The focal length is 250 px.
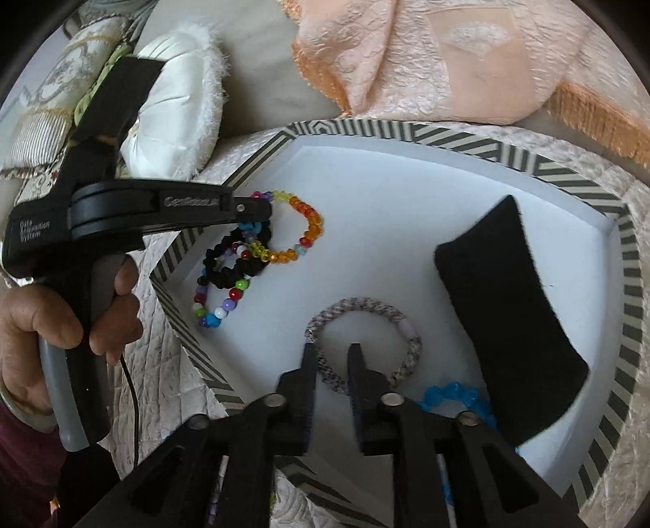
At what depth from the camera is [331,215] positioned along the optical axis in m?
0.189

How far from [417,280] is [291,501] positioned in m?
0.148

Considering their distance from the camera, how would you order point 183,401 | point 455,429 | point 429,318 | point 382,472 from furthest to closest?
point 183,401 → point 429,318 → point 382,472 → point 455,429

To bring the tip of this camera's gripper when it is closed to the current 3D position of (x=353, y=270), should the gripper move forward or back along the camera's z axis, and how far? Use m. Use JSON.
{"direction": "forward", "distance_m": 0.028}

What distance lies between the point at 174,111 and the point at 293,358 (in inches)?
16.34

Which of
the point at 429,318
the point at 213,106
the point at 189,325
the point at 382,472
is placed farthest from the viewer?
the point at 213,106

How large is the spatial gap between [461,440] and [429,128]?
0.199 metres

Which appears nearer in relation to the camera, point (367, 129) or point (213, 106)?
point (367, 129)

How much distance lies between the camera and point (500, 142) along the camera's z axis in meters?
0.121

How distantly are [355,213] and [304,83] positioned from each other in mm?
303

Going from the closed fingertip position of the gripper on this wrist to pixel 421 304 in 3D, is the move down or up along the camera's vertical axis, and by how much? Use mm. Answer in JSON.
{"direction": "up", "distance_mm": 27}

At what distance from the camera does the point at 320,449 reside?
113 mm

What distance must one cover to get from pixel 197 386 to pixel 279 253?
0.120 metres

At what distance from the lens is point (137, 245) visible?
0.093 metres

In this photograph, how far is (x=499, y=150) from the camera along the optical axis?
12.7 centimetres

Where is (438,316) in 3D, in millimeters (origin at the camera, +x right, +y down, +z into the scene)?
(60, 15, 124)

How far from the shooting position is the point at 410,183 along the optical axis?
0.176m

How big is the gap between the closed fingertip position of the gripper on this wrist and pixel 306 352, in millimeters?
21

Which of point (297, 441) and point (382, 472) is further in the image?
point (382, 472)

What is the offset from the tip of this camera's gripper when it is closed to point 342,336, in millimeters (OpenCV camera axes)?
(7, -9, 10)

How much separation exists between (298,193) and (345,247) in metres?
0.087

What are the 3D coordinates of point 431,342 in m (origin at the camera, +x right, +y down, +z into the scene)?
(0.054, 0.028, 0.119)

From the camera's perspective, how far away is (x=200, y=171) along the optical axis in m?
0.382

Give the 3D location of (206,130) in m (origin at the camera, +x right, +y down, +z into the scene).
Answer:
(-0.190, -0.248, 0.302)

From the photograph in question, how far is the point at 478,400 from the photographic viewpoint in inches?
3.63

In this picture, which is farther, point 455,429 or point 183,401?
point 183,401

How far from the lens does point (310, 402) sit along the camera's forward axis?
0.261ft
